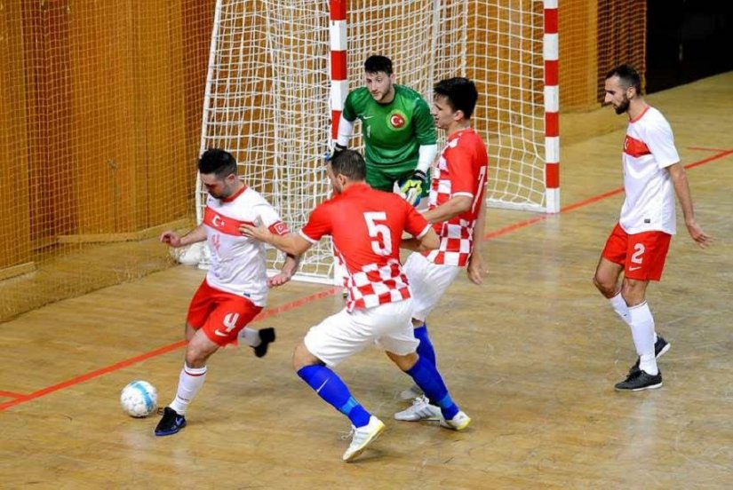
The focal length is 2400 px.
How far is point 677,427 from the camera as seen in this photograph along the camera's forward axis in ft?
44.9

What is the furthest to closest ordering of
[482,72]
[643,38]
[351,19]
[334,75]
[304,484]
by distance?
1. [643,38]
2. [482,72]
3. [351,19]
4. [334,75]
5. [304,484]

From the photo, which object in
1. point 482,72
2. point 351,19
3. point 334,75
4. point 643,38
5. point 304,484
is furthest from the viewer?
point 643,38

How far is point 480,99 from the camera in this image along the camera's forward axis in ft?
96.2

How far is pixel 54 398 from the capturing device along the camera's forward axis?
15.0 m

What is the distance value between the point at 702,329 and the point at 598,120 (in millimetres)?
16603

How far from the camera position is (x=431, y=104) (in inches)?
939

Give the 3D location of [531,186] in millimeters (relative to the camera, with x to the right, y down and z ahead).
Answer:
(1766, -622, 25642)

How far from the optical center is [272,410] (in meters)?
14.4

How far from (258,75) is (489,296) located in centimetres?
632

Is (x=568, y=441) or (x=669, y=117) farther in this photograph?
(x=669, y=117)

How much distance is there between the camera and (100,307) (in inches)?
739

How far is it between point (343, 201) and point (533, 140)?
15.1 m

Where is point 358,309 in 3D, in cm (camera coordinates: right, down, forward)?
(-4, 33, 1243)

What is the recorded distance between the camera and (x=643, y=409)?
14233 mm

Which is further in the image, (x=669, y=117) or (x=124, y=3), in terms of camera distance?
(x=669, y=117)

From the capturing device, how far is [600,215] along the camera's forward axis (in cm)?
2377

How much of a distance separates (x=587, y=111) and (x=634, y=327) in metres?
20.0

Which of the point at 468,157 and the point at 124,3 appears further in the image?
the point at 124,3

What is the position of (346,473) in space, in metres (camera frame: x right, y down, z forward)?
(-0.11, 1.20, 12.62)

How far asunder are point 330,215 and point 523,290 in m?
6.78

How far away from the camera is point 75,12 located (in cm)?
2173

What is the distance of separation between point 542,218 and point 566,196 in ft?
5.84
